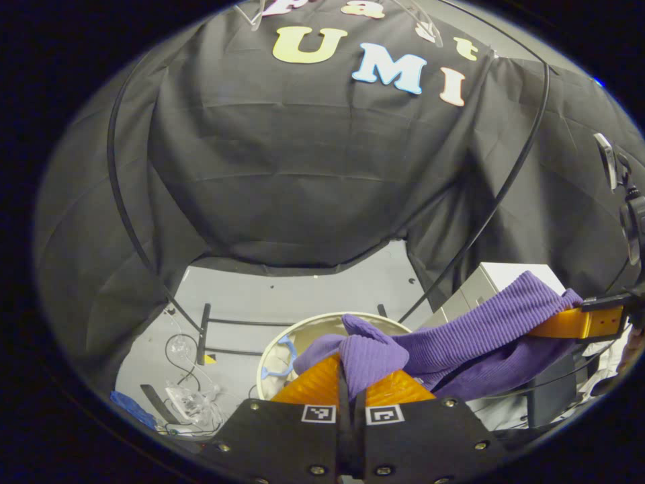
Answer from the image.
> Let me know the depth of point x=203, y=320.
742 millimetres
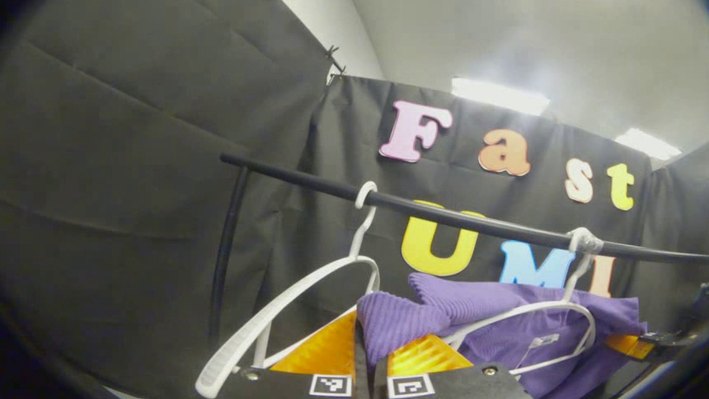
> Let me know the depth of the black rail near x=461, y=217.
279 millimetres
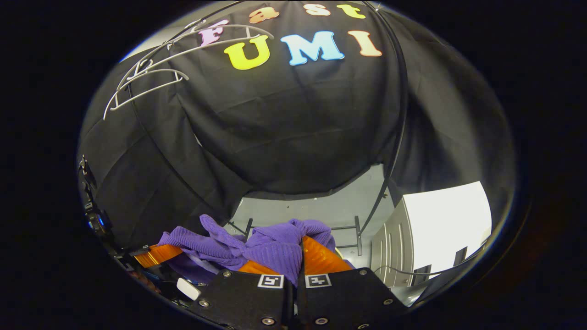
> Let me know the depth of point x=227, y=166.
1152 millimetres
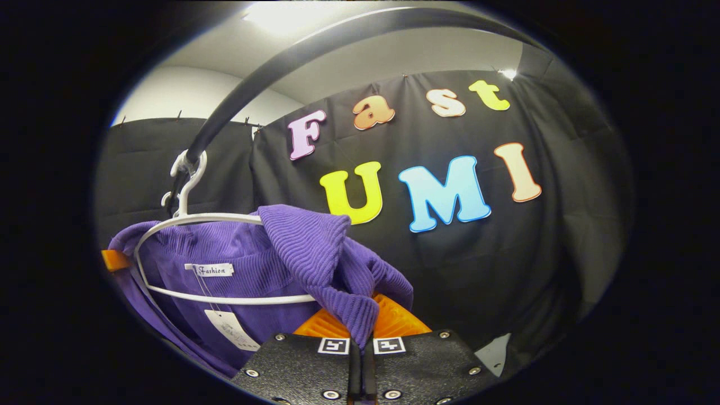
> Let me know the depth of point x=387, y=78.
855 millimetres
